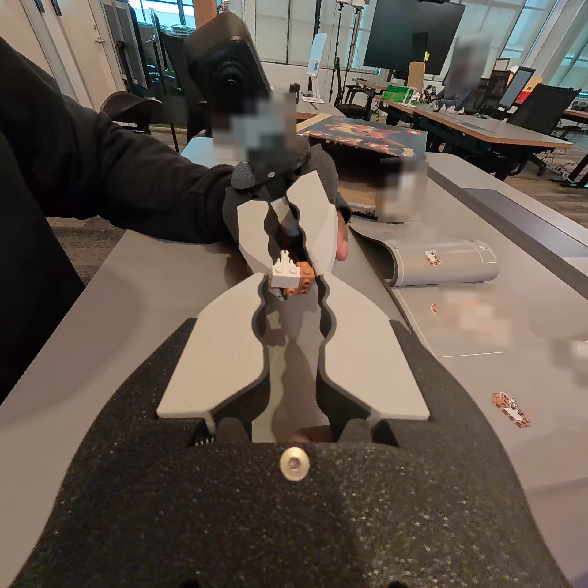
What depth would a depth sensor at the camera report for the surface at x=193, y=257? 1 foot from the camera.
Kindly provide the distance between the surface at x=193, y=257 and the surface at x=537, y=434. Straight line: 1 foot.
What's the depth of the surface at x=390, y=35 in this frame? The camera is 14 feet from the surface at x=390, y=35.
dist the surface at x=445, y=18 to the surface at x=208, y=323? Close to 22 feet.
